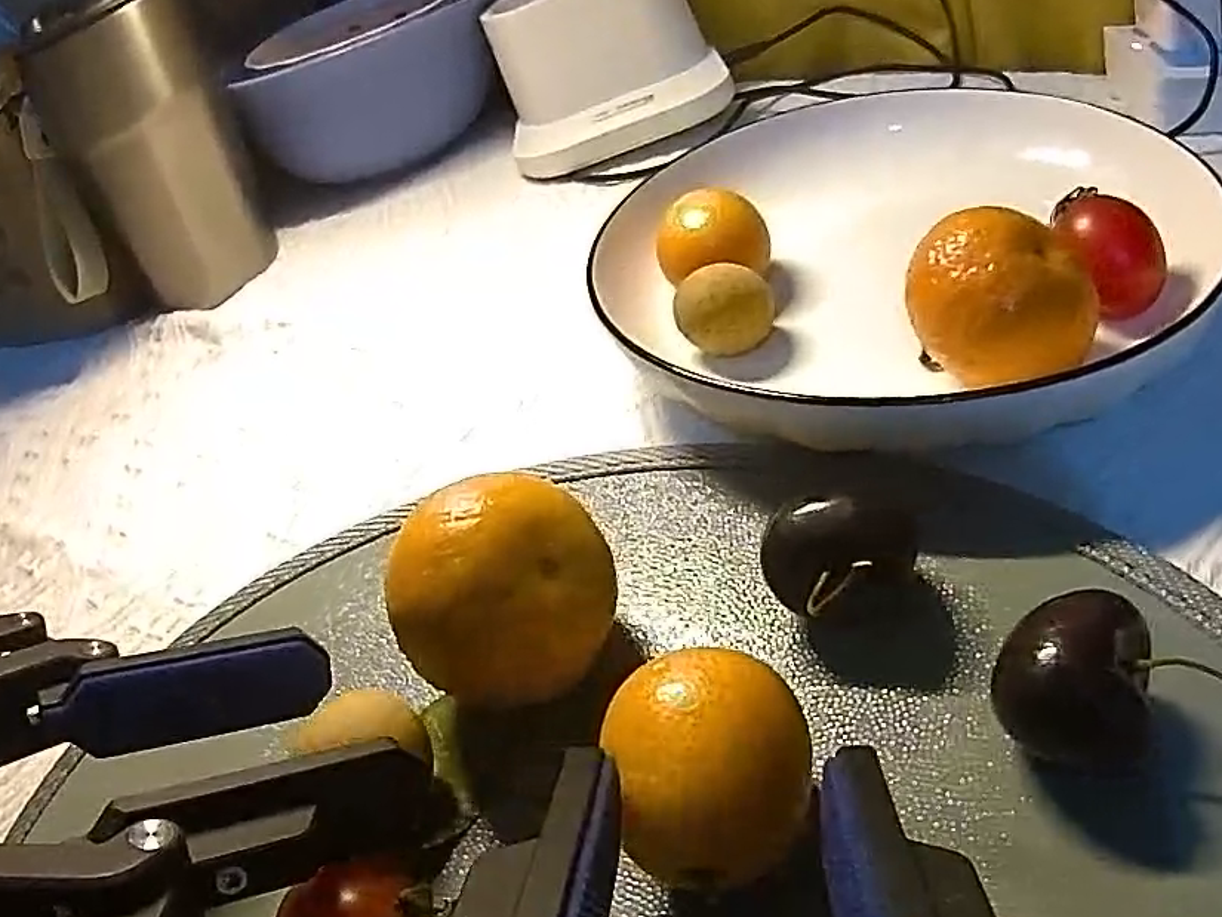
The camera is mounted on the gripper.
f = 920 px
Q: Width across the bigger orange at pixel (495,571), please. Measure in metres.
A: about 0.042 metres
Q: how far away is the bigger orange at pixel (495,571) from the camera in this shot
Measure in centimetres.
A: about 15.1 centimetres
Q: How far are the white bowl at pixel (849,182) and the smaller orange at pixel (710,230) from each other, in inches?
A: about 2.9 inches
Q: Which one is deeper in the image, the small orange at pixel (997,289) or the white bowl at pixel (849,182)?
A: the white bowl
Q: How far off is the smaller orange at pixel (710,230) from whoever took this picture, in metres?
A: about 0.241 metres
